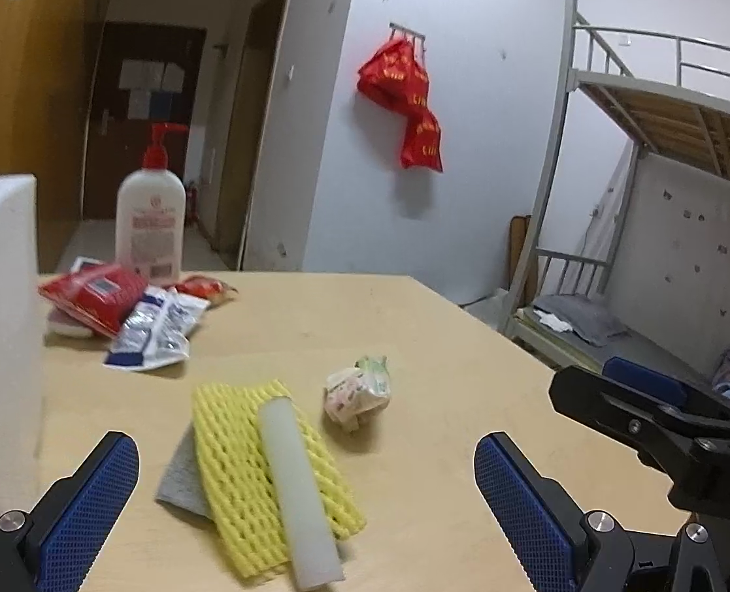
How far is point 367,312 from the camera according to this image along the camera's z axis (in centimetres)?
52.8

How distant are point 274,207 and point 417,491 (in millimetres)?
1970

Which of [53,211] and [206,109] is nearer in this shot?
[53,211]

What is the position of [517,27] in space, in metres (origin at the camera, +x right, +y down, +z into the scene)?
(0.958, -1.571, 1.868)

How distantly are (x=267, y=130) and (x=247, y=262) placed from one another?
0.82 metres

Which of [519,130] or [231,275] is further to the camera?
[519,130]

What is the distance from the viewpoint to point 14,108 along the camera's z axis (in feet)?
3.08

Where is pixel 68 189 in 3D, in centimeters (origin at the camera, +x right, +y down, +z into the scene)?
(-223.4, -87.3, 240.9)

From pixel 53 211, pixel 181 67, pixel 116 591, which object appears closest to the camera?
pixel 116 591

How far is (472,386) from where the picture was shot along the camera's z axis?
0.40 metres

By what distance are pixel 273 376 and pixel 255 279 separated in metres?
0.24

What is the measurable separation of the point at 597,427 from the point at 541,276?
2381 millimetres

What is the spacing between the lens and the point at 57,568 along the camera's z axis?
0.154ft

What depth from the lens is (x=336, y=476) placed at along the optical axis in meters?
0.20

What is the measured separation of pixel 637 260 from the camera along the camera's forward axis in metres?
1.94

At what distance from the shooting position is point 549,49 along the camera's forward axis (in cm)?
206.1

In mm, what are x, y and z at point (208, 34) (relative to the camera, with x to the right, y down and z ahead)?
(-1434, -2652, 3181)

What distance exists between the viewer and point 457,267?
230.3 centimetres

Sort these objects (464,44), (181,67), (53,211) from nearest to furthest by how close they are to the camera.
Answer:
(464,44) → (53,211) → (181,67)

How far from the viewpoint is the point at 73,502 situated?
0.200ft

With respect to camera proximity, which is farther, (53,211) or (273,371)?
(53,211)

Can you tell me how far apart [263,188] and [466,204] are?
113.6cm

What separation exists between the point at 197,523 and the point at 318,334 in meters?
0.27
